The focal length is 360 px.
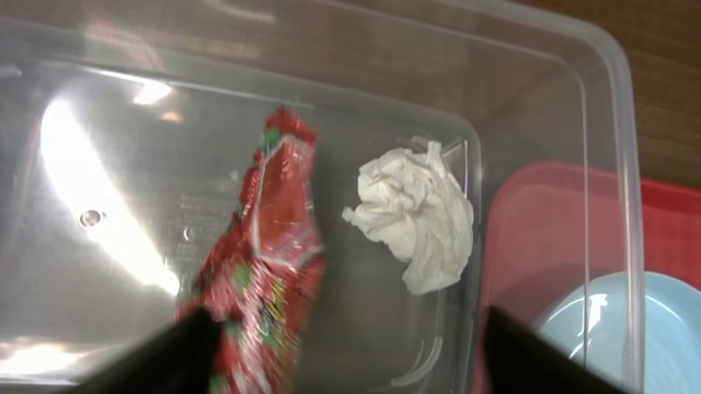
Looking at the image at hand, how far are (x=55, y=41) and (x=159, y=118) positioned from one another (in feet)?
0.198

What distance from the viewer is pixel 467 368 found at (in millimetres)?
202

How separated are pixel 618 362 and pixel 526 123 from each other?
176 mm

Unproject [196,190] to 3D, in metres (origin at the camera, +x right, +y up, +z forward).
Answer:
(-0.083, 0.004, 0.190)

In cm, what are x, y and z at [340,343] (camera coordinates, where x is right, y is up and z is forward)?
(-0.6, -8.0, 19.6)

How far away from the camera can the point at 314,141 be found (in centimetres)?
20.3

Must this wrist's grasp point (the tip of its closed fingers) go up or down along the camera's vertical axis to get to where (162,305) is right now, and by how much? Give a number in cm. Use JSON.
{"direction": "down", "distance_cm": 2.1}

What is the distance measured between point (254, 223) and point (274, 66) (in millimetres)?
89

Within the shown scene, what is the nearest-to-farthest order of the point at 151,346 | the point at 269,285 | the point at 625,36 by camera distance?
the point at 151,346 < the point at 269,285 < the point at 625,36

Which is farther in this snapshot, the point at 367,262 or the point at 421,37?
the point at 367,262

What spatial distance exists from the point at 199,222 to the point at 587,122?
0.608 feet

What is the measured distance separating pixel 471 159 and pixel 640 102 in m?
0.163

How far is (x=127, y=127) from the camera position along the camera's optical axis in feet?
0.618

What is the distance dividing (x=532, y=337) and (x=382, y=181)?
0.109m

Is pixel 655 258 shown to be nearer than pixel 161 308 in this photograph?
No

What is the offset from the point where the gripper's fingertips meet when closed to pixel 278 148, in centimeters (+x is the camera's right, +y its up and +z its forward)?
(-3.5, 5.9, 8.3)

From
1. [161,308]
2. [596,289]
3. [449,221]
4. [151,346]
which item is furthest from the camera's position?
[596,289]

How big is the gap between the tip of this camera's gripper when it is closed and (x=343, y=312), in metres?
0.107

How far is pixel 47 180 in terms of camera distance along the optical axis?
0.177 m

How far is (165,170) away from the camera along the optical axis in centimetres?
18.9

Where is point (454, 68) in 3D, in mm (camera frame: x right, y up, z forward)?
(47, 60, 164)

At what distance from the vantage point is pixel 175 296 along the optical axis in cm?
18.2

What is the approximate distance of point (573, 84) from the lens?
14.3 cm

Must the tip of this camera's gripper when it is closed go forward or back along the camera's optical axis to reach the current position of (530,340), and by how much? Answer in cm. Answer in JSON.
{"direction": "back", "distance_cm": 2.1}

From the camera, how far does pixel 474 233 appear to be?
0.696 feet

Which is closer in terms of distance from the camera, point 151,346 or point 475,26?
point 151,346

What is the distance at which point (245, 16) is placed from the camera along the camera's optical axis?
0.145m
